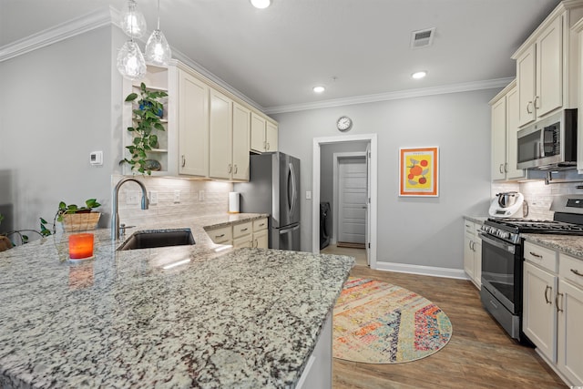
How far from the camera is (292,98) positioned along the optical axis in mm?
3967

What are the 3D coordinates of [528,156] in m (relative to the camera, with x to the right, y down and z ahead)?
(2.08, -0.34, 2.28)

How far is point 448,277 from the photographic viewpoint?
136 inches

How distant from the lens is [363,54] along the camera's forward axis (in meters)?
2.71

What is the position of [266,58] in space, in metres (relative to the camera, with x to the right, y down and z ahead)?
(-0.27, -1.46, 2.80)

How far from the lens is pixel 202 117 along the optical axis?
2662 millimetres

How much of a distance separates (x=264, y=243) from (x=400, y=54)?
2650 mm

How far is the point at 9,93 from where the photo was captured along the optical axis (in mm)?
2535

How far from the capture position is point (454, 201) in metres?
3.46

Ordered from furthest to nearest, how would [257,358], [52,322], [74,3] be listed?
[74,3]
[52,322]
[257,358]

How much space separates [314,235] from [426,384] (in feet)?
8.67

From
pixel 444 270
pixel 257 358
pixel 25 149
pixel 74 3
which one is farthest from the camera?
pixel 444 270

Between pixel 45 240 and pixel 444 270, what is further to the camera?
pixel 444 270

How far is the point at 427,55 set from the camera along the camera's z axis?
2.71 m

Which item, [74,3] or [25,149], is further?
[25,149]

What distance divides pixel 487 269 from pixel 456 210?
1231 mm

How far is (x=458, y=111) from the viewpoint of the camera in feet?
11.3

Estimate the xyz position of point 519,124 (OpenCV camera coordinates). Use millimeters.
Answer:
(2160, -664, 2463)

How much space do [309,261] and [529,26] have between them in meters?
2.85

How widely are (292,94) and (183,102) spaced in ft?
5.94

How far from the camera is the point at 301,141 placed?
13.9ft

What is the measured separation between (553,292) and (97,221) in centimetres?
310

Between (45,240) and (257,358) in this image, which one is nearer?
(257,358)
